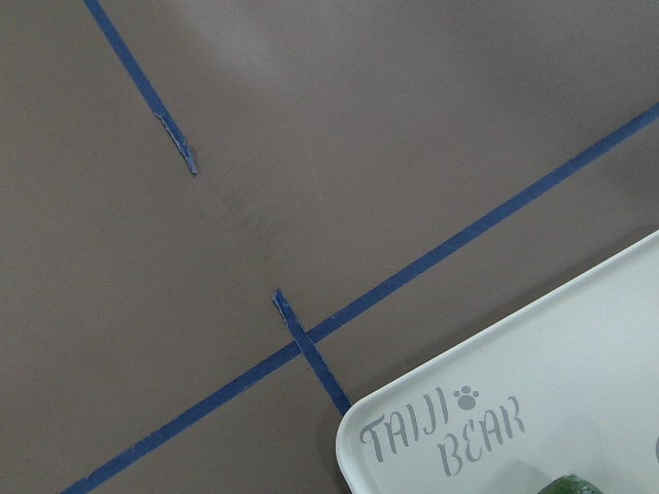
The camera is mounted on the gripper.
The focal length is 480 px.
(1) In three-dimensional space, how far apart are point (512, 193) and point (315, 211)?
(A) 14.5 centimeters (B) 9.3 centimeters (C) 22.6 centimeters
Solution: A
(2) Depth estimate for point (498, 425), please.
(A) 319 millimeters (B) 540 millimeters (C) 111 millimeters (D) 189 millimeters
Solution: A
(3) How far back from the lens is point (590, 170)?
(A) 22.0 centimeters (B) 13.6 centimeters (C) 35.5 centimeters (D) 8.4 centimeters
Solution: C
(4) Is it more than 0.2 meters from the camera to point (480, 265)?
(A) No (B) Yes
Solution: B
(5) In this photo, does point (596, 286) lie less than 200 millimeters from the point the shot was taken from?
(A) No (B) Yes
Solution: A
